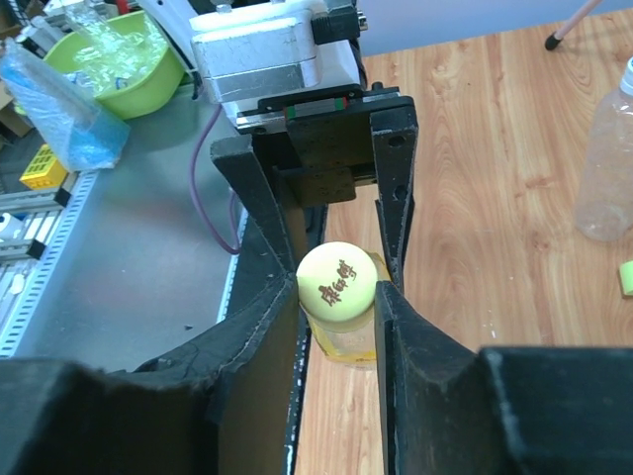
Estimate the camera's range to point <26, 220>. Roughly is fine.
0.84 metres

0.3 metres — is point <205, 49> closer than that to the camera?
yes

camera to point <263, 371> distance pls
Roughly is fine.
0.09 metres

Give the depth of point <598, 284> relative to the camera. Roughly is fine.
0.43 metres

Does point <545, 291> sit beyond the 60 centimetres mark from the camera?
no

